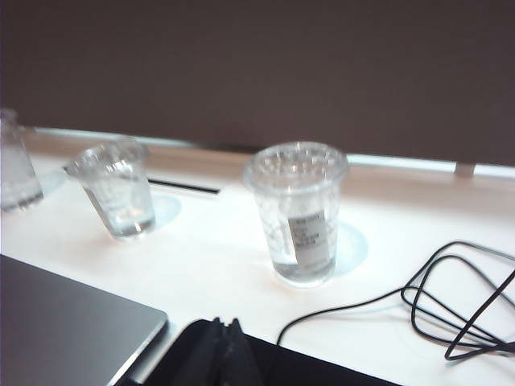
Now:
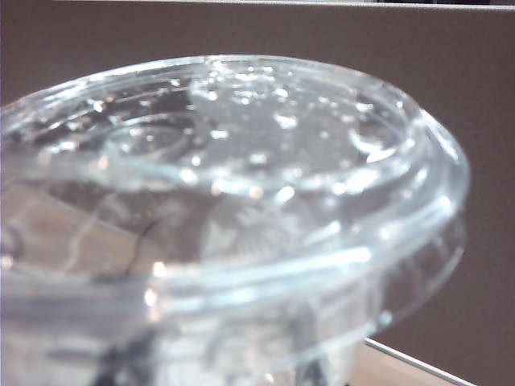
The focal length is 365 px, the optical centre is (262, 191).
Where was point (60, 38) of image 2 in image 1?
out of view
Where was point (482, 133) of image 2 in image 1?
out of view
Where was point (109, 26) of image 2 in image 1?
out of view
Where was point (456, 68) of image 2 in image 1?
out of view
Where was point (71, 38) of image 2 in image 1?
out of view
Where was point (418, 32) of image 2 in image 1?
out of view
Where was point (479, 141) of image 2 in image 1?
out of view
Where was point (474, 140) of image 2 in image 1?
out of view
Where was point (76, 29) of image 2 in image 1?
out of view
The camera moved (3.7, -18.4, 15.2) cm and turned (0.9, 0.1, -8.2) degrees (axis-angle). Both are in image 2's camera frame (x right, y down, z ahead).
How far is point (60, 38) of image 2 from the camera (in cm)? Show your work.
Match in image 1: out of view, so can't triangulate
Estimated depth ≈ 44.1 cm
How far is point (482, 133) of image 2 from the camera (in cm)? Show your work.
Match in image 1: out of view, so can't triangulate
Estimated depth ≈ 24.9 cm
